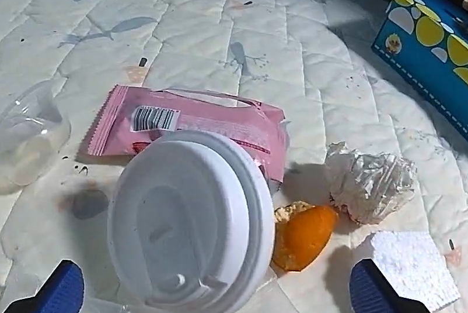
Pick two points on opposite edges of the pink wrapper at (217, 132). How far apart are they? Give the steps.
Real span ≈ 13.4 cm
Endpoints: (99, 116), (287, 142)
Span in pixels = √((287 - 99)² + (142 - 116)²) = 190 px
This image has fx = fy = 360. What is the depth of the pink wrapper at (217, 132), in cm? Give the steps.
Distance = focal length · real span / span in pixels = 360 · 13.4 / 190 = 25.4 cm
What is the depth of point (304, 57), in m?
0.352
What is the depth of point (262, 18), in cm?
38.4
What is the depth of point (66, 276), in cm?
10.0
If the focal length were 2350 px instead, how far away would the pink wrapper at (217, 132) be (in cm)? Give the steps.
Distance = focal length · real span / span in pixels = 2350 · 13.4 / 190 = 165.7 cm
